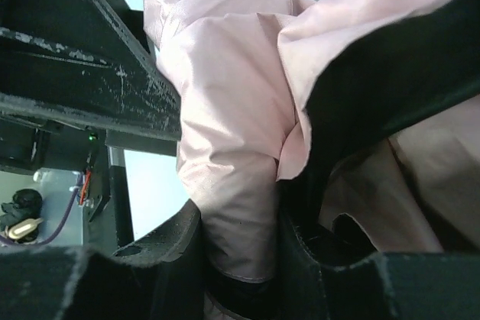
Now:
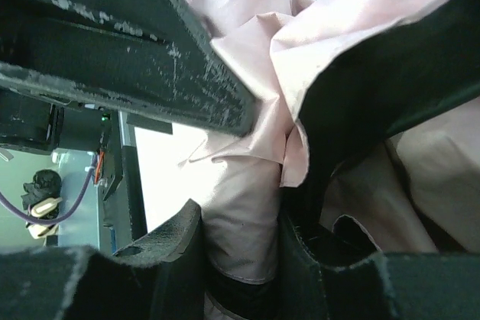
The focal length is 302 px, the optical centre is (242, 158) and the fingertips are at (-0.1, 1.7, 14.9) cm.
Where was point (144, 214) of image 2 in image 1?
[132, 235]
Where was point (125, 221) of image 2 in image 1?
[112, 243]
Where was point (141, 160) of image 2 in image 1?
[129, 180]
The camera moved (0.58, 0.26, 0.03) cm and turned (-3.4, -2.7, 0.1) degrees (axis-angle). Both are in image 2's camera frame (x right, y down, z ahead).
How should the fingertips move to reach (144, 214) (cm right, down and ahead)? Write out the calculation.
Same point in image 1: (132, 235)
Lens distortion: small
With the camera's turn undone = (132, 235) rotated by (3.4, 2.7, -0.1) degrees = (149, 215)
Shift in x = 149 - 144 = 5 px, too small to triangulate
Estimated depth ≈ 34.8 cm
Right of the camera = (x - centre x) * depth / focal length = (144 - 242) * 34.8 / 302 = -11.3 cm
Down from the camera = (y - centre y) * depth / focal length = (214 - 158) * 34.8 / 302 = 6.5 cm
From the fingertips = (right, down, depth) - fingertips = (-11.3, 6.5, 34.8) - (-0.1, 1.7, 14.9) = (-11.2, 4.8, 19.9) cm
Between the fingers? no
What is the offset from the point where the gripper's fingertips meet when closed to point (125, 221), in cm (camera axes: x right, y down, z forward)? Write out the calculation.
Same point in image 1: (112, 243)
Lens distortion: small
With the camera's turn undone = (112, 243) rotated by (3.4, 2.7, -0.1) degrees = (130, 223)
Shift in x = 130 - 125 = 5 px, too small to triangulate
Estimated depth ≈ 35.8 cm
Right of the camera = (x - centre x) * depth / focal length = (125 - 242) * 35.8 / 302 = -13.9 cm
Down from the camera = (y - centre y) * depth / focal length = (221 - 158) * 35.8 / 302 = 7.5 cm
From the fingertips = (right, down, depth) - fingertips = (-13.9, 7.5, 35.8) - (-0.1, 1.7, 14.9) = (-13.8, 5.8, 20.9) cm
Between the fingers? no
